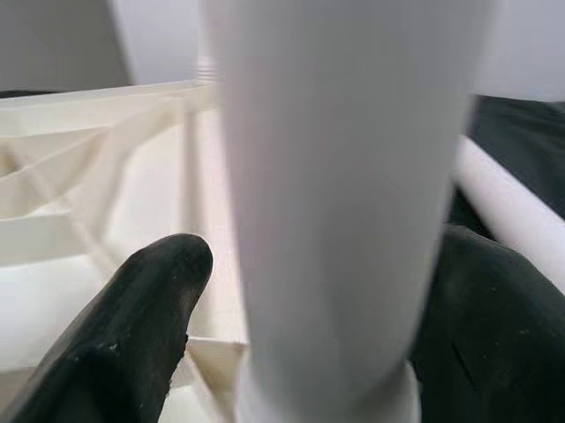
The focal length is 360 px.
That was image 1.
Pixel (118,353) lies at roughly 2 inches from the camera.
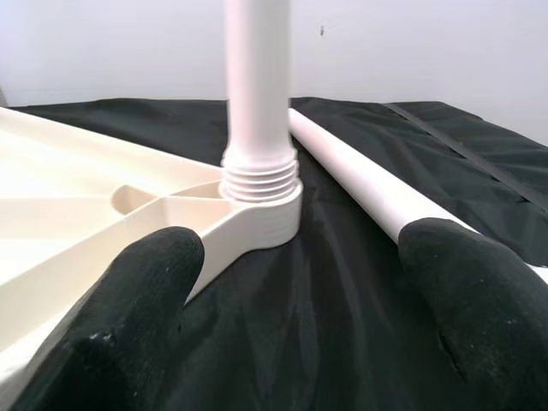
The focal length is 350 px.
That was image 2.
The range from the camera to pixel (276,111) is 7 inches.
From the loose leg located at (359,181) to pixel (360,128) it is 8 inches.
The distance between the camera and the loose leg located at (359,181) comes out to 9 inches.
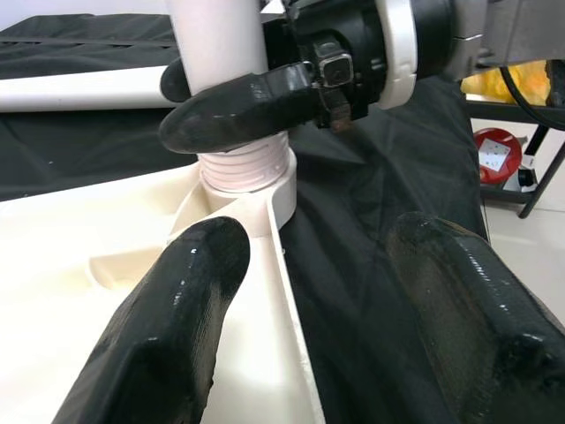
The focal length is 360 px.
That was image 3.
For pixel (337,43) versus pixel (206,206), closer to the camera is pixel (337,43).
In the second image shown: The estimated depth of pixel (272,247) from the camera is 8 inches.
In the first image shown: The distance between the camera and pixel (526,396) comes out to 2 inches.
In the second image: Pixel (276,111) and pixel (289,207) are 2 inches apart.
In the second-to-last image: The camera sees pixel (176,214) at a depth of 8 inches.
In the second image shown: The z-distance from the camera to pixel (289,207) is 8 inches.
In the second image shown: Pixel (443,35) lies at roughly 19 inches from the camera.
